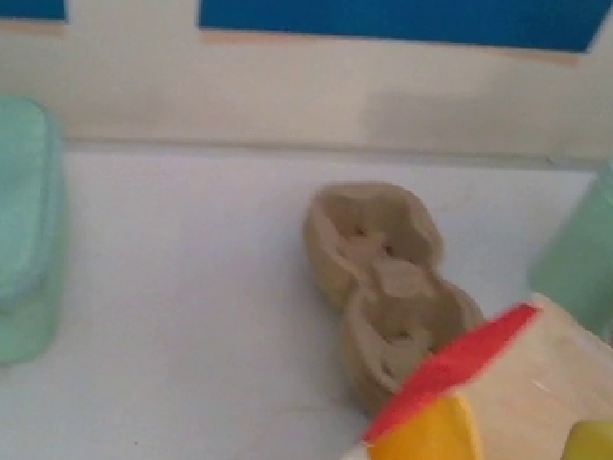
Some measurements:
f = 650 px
The point at (610, 302) and the point at (570, 53) differ in depth, and the closer of them is the point at (610, 302).
Depth-wise, of the point at (481, 155) and the point at (10, 68), the nearer is the point at (10, 68).
The point at (10, 68) and the point at (610, 302) are 59.6cm apart.
Judging by eye, the point at (256, 384) is 51.8cm from the camera.
The vector from the point at (481, 155) to the point at (424, 216) has a length of 27.0cm.
The distance from the camera to the point at (424, 216) is 57.5cm.
Judging by eye, the point at (63, 281) is 54.6cm from the camera.
